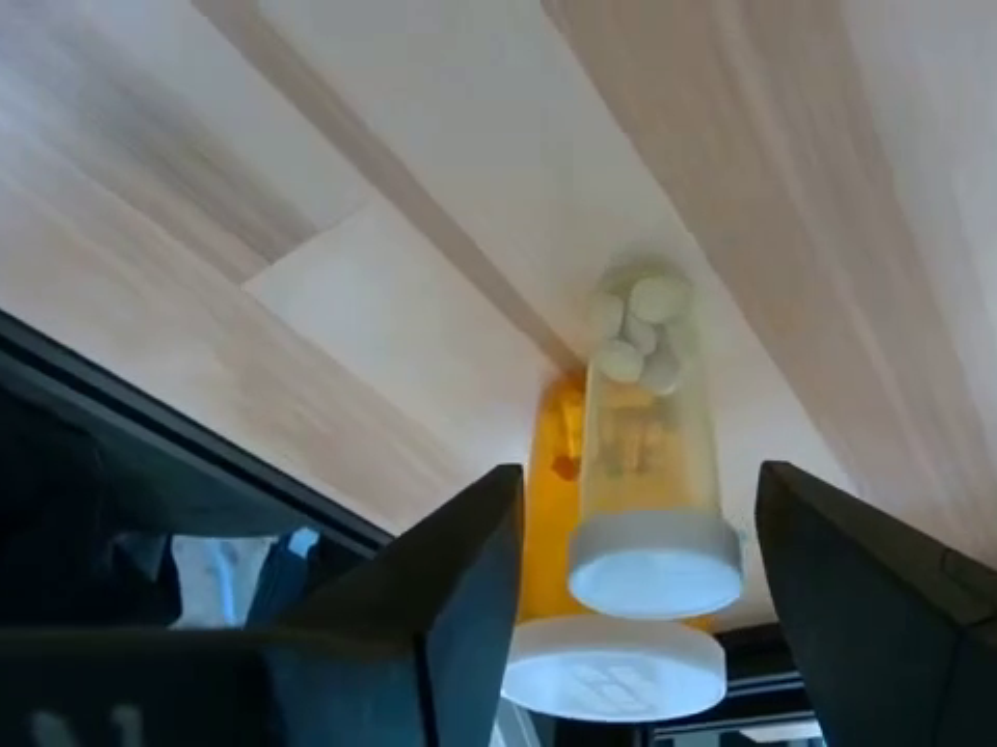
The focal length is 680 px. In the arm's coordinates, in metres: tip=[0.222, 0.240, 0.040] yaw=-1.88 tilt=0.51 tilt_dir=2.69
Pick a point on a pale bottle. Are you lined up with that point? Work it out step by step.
Pale bottle: pixel (640, 449)
Where the gripper would land: (645, 491)
Gap right in the picture ≈ 0.000 m
Gap up in the picture ≈ 0.000 m
Picture right, in the arm's axes = (cos(yaw), sin(yaw)) = (cos(-1.88), sin(-1.88)) = (-0.304, -0.953)
Picture up, in the arm's axes = (-sin(yaw), cos(yaw)) = (0.953, -0.304)
Move = gap right · picture right + gap up · picture up = 0.000 · (-0.304, -0.953) + 0.000 · (0.953, -0.304) = (0.000, 0.000) m
Goal = tip + move = (0.222, 0.240) + (0.000, 0.000) = (0.222, 0.240) m
Distance to move = √(0.000² + 0.000²) = 0.000 m
Lined up (within 0.02 m)? 0.000 < 0.02, so yes
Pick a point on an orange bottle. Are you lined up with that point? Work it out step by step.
Orange bottle: pixel (605, 654)
Where the gripper would land: (645, 491)
Gap right in the picture ≈ -0.005 m
Gap up in the picture ≈ -0.021 m
Picture right, in the arm's axes = (cos(yaw), sin(yaw)) = (cos(-1.88), sin(-1.88)) = (-0.304, -0.953)
Picture up, in the arm's axes = (-sin(yaw), cos(yaw)) = (0.953, -0.304)
Move = gap right · picture right + gap up · picture up = -0.005 · (-0.304, -0.953) + (-0.021) · (0.953, -0.304) = (-0.018, 0.011) m
Goal = tip + move = (0.222, 0.240) + (-0.018, 0.011) = (0.204, 0.251) m
Distance to move = √((-0.018)² + 0.011²) = 0.021 m
Lined up (within 0.02 m)? 0.021 ≥ 0.02, so no
